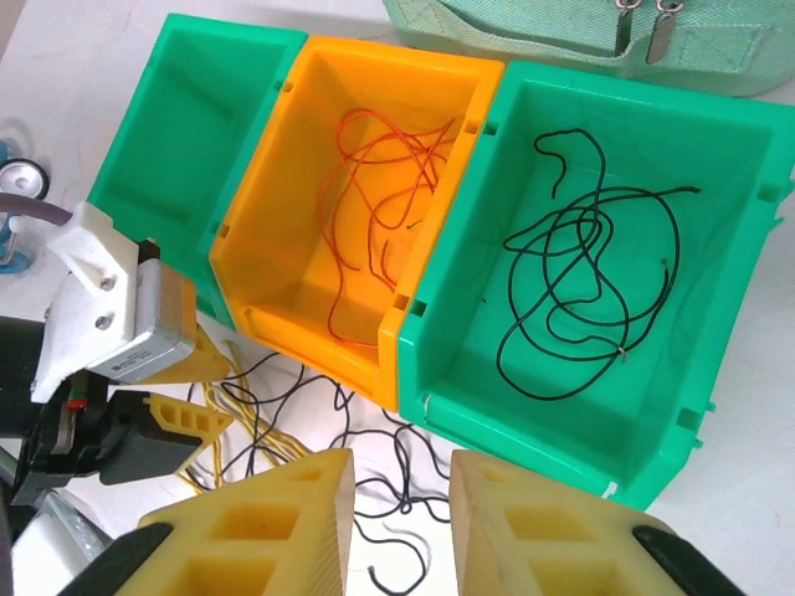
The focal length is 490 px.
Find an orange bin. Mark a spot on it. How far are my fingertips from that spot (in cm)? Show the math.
Where the fingertips would meet: pixel (402, 472), depth ≈ 9.4 cm
Orange bin: pixel (277, 270), depth ≈ 30.9 cm
Forward = object depth - fingertip depth = 30.9 - 9.4 = 21.5 cm
Right of the fingertips ≈ -7.6 cm
Down from the fingertips ≈ -5.1 cm
Straight-line distance = √(forward² + right² + down²) = √(21.5² + (-7.6)² + (-5.1)²) = 23.4 cm
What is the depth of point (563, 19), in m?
0.237
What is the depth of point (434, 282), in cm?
21.8
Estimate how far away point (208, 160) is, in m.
0.378
